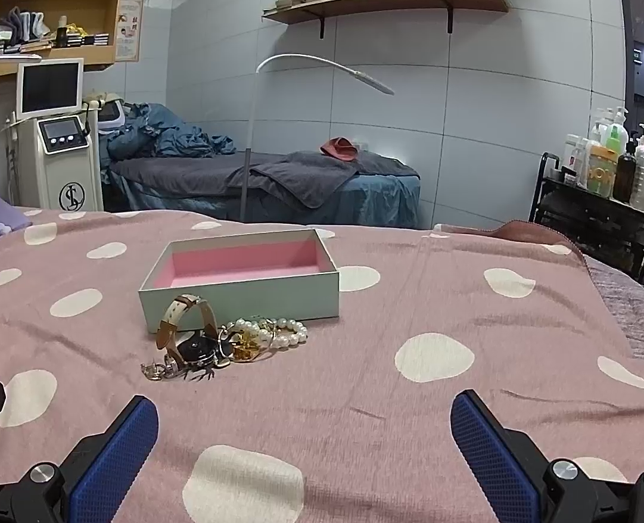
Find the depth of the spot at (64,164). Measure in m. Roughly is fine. 1.26 m
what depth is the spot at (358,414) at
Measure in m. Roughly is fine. 0.23 m
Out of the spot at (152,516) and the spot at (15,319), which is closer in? The spot at (152,516)
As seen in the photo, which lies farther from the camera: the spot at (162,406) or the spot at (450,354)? The spot at (450,354)
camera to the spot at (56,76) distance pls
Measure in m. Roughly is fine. 1.23 m
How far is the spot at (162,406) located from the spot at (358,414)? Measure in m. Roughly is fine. 0.14 m
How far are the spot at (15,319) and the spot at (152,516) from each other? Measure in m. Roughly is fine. 0.33 m
